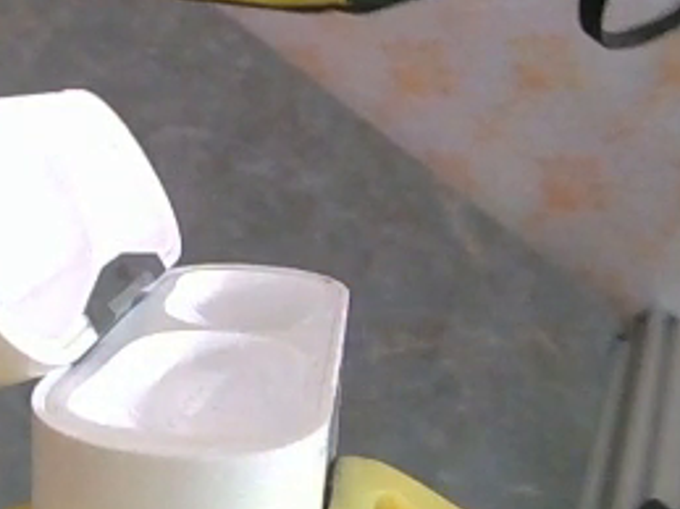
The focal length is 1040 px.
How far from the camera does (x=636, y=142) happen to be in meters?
0.772

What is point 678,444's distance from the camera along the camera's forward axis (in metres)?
0.704

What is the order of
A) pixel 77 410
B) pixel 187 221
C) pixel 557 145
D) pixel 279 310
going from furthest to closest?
pixel 557 145
pixel 187 221
pixel 279 310
pixel 77 410

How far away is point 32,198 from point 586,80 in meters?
0.719

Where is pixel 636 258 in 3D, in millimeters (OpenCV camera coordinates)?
(214, 0, 812)

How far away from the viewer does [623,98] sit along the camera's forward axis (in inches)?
29.89

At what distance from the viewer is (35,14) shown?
633mm

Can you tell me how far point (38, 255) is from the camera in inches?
3.00

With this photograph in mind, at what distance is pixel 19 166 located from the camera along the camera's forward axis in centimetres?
8.0

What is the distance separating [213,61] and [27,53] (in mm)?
153

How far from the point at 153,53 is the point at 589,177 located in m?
0.334

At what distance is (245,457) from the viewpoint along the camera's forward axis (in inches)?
2.57

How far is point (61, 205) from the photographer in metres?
0.085

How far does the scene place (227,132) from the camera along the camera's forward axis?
2.177 ft

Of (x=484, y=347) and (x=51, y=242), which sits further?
(x=484, y=347)

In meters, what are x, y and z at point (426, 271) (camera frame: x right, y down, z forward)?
(0.052, 0.009, 0.680)

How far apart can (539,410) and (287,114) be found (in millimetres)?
253

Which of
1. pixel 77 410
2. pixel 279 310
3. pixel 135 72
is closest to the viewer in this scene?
pixel 77 410

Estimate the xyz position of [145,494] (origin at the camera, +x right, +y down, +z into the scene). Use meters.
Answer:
(-0.012, 0.015, 0.064)

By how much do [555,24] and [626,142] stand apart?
0.324ft

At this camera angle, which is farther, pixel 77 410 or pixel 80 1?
pixel 80 1

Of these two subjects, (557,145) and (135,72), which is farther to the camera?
(557,145)

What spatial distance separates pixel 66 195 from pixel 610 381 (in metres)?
0.669
